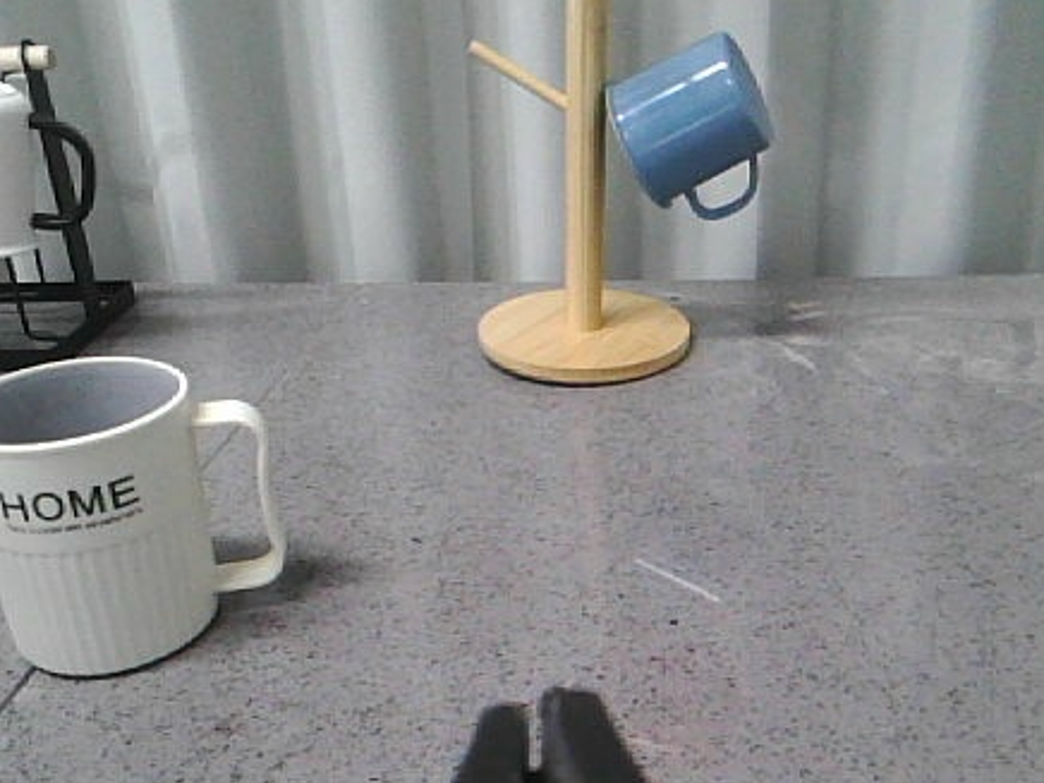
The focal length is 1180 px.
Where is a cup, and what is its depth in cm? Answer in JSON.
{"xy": [70, 448], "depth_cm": 38.7}
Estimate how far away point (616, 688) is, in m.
0.411
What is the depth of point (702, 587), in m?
0.466
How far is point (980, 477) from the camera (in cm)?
53.5
